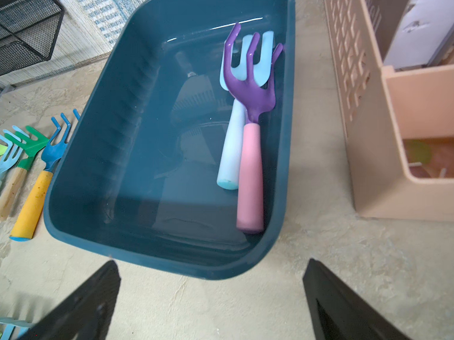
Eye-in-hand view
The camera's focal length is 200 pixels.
Measured sideways from the fingers, the position of the peach organizer seen at (424,94) is 13.5 cm to the right.
The lateral and vertical move bringing the gripper in line with the pale blue rake seen at (231,146) is 1.9 cm to the right and 0.5 cm up.
The straight-line distance between the gripper tips and the storage box seen at (147,257) is 7.4 cm.
In the wrist view, the vertical jog that puts the tool tip in line with the peach organizer seen at (424,94) is 6.7 cm up.
To be level with the peach organizer seen at (424,94), the gripper must still advance 7.2 cm.
